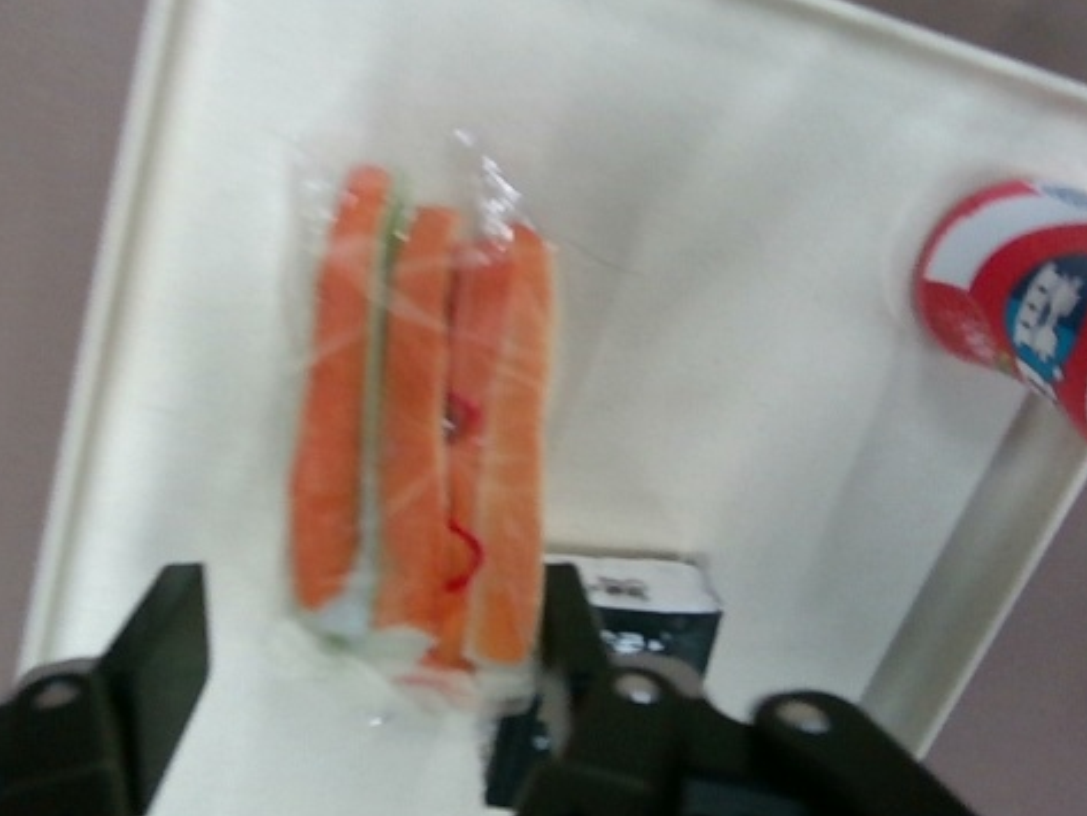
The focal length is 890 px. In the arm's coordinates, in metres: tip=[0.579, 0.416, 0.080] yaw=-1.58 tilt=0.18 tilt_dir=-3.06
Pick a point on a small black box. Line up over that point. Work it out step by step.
Small black box: pixel (642, 594)
Where the gripper would land: (385, 475)
Gap right in the picture ≈ 0.065 m
Gap up in the picture ≈ -0.051 m
Picture right, in the arm's axes = (cos(yaw), sin(yaw)) = (cos(-1.58), sin(-1.58)) = (-0.009, -1.000)
Picture up, in the arm's axes = (-sin(yaw), cos(yaw)) = (1.000, -0.009)
Move = gap right · picture right + gap up · picture up = 0.065 · (-0.009, -1.000) + (-0.051) · (1.000, -0.009) = (-0.052, -0.065) m
Goal = tip + move = (0.579, 0.416) + (-0.052, -0.065) = (0.527, 0.351) m
Distance to move = √((-0.052)² + (-0.065)²) = 0.083 m
Already lined up (within 0.02 m)? 0.083 ≥ 0.02, so no
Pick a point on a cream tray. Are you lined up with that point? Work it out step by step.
Cream tray: pixel (720, 175)
Where the gripper would land: (385, 475)
Gap right in the picture ≈ 0.084 m
Gap up in the picture ≈ 0.056 m
Picture right, in the arm's axes = (cos(yaw), sin(yaw)) = (cos(-1.58), sin(-1.58)) = (-0.009, -1.000)
Picture up, in the arm's axes = (-sin(yaw), cos(yaw)) = (1.000, -0.009)
Move = gap right · picture right + gap up · picture up = 0.084 · (-0.009, -1.000) + 0.056 · (1.000, -0.009) = (0.055, -0.085) m
Goal = tip + move = (0.579, 0.416) + (0.055, -0.085) = (0.634, 0.331) m
Distance to move = √(0.055² + (-0.085)²) = 0.101 m
Lined up (within 0.02 m)? 0.101 ≥ 0.02, so no
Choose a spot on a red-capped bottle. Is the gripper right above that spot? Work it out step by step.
Red-capped bottle: pixel (1046, 311)
Where the gripper would land: (385, 475)
Gap right in the picture ≈ 0.144 m
Gap up in the picture ≈ 0.033 m
Picture right, in the arm's axes = (cos(yaw), sin(yaw)) = (cos(-1.58), sin(-1.58)) = (-0.009, -1.000)
Picture up, in the arm's axes = (-sin(yaw), cos(yaw)) = (1.000, -0.009)
Move = gap right · picture right + gap up · picture up = 0.144 · (-0.009, -1.000) + 0.033 · (1.000, -0.009) = (0.032, -0.144) m
Goal = tip + move = (0.579, 0.416) + (0.032, -0.144) = (0.611, 0.272) m
Distance to move = √(0.032² + (-0.144)²) = 0.148 m
Lined up (within 0.02 m)? 0.148 ≥ 0.02, so no
